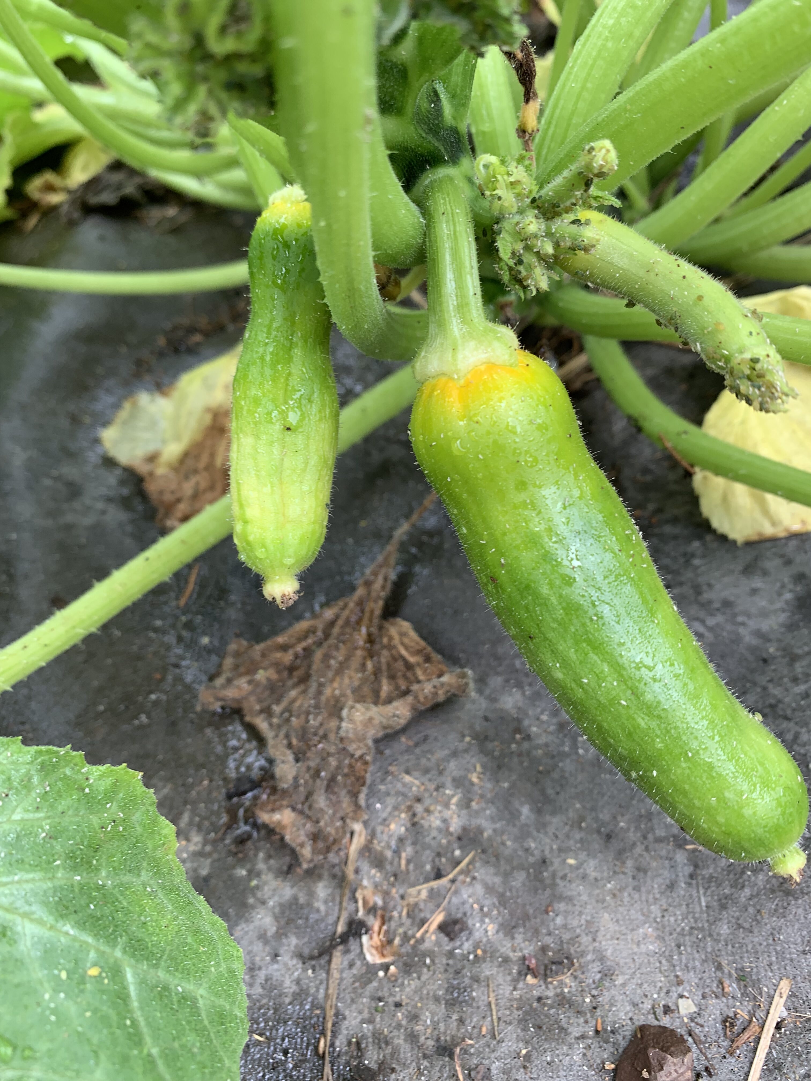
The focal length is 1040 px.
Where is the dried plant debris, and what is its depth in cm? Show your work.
Position in the image: (330, 705)
Edges: (275, 828), (427, 500)
Span in pixels = √((427 - 275)² + (828 - 500)²) = 362 px
Physical span ≈ 10.8 cm
Distance = focal length × physical span / span in pixels = 1040 × 10.8 / 362 = 31.0 cm
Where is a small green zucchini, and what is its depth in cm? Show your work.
Position in the image: (282, 403)
Edges: (279, 604), (292, 186)
Span in pixels = √((292 - 279)² + (604 - 186)²) = 418 px
Physical span ≈ 9.5 cm
Distance = focal length × physical span / span in pixels = 1040 × 9.5 / 418 = 23.6 cm
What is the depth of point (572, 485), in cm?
21.3
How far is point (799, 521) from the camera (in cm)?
30.7
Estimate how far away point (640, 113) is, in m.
0.214
